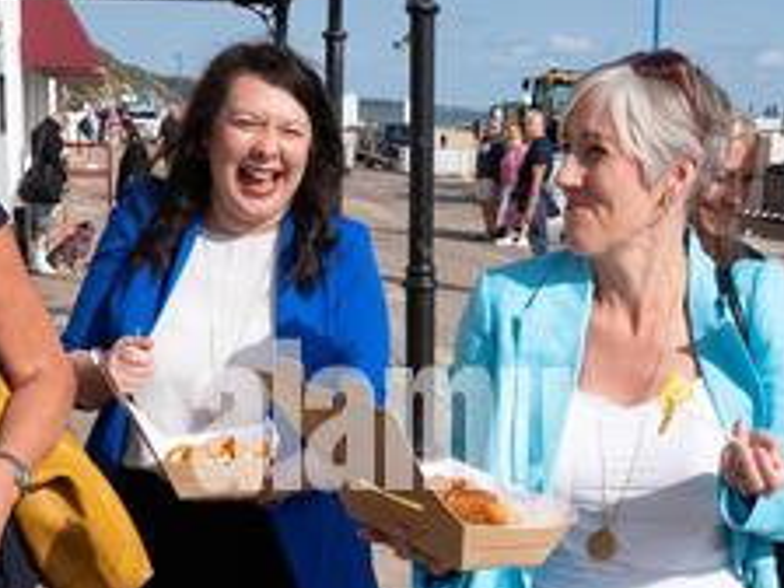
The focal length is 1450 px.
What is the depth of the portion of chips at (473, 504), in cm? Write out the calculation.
Edges: (431, 484), (514, 521)
Physical size: about 13.9 cm
Apparent size = sqrt((514 - 431)^2 + (521 - 484)^2) = 91 px
Distance from the camera = focal length * physical size / apparent size = 1450 * 13.9 / 91 = 221.5 cm
